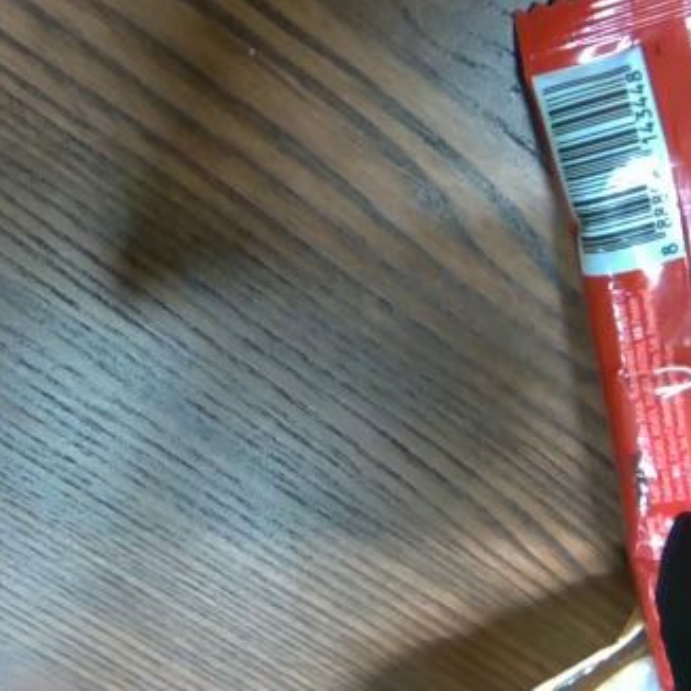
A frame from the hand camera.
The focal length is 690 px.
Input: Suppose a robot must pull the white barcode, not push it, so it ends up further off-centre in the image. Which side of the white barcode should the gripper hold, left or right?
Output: Right
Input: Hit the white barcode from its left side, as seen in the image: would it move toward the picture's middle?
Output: No
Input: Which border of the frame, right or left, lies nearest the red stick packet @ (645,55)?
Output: Right
